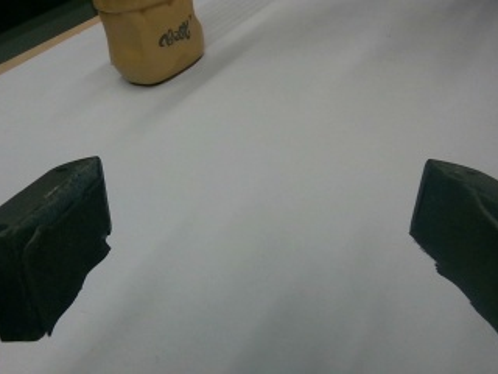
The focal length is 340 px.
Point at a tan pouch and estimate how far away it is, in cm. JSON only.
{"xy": [153, 28], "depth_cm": 25.9}
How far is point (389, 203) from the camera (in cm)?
16.7
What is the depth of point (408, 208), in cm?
16.3
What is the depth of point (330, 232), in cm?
16.0
